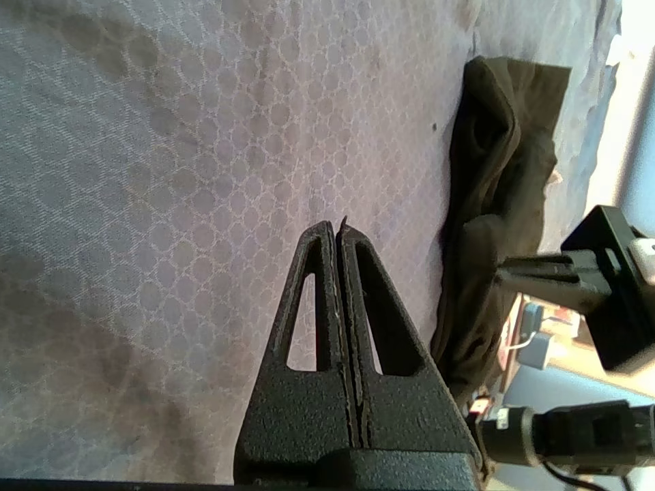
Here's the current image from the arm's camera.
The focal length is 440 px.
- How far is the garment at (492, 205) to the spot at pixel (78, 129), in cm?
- Estimated: 29.9 centimetres.
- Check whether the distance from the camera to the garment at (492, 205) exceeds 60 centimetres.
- no
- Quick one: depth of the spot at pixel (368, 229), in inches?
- The camera is 8.3 inches from the spot at pixel (368, 229).
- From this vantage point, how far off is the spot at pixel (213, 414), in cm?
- It's about 13.6 centimetres away.
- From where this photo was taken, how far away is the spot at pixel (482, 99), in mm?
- Somewhere near 287 millimetres.
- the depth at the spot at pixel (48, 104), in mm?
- I'd estimate 82 millimetres.
